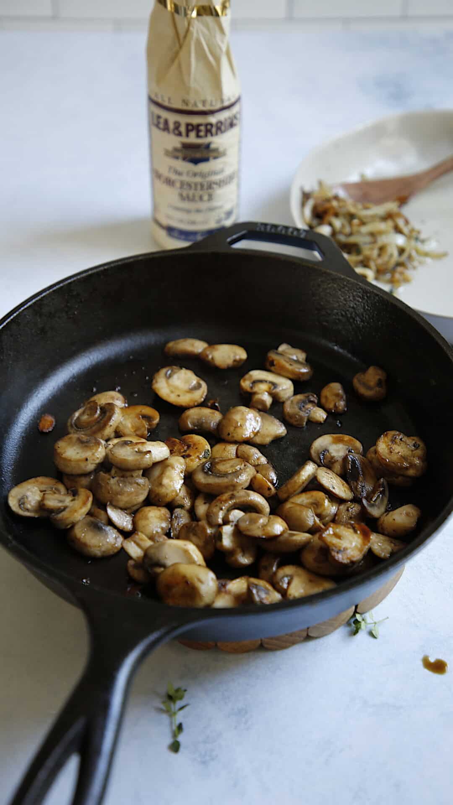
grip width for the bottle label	64 mm
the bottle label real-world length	104 mm
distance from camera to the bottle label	847 mm
